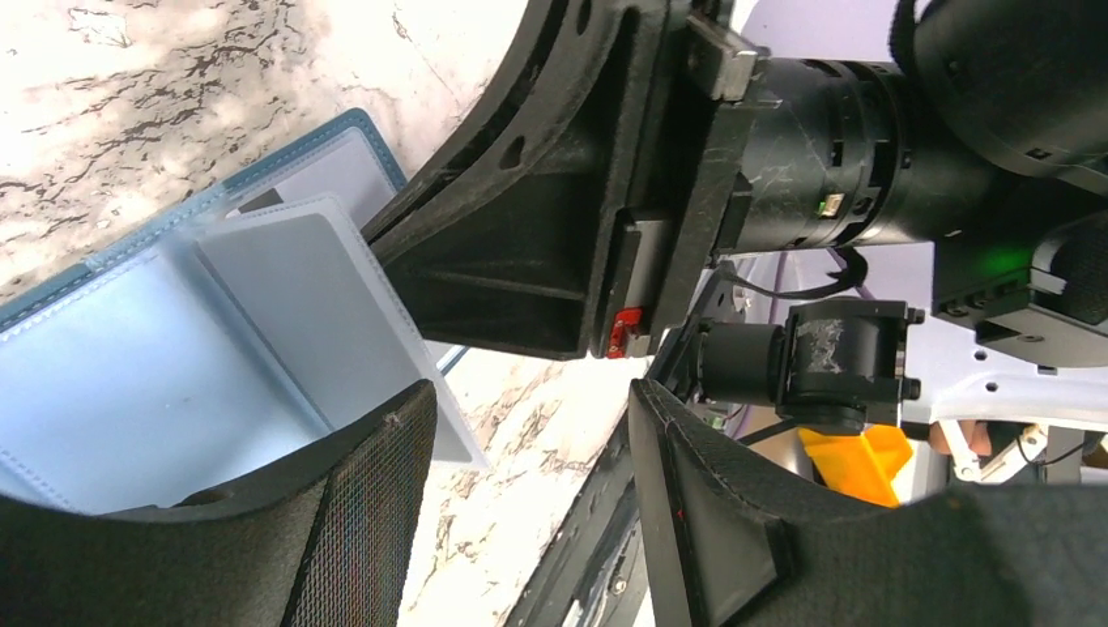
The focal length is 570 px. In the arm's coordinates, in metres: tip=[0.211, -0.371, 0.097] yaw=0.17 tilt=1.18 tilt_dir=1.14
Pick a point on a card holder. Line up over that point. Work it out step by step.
Card holder: at (221, 340)
Where the gripper would land: (339, 371)
Gap right in the image ≈ -0.043 m
Gap up in the image ≈ 0.012 m
Image right, in the arm's axes = (cos(yaw), sin(yaw)) = (cos(0.17), sin(0.17)) = (0.986, 0.169)
Image up, in the arm's axes = (-sin(yaw), cos(yaw)) = (-0.169, 0.986)
Move = gap right × image right + gap up × image up = -0.043 × (0.986, 0.169) + 0.012 × (-0.169, 0.986) = (-0.044, 0.005) m
New position = tip + move = (0.211, -0.371) + (-0.044, 0.005) = (0.167, -0.366) m
Distance to move = √((-0.044)² + 0.005²) = 0.044 m
Lined up before the move (within 0.02 m)? 0.044 ≥ 0.02, so no
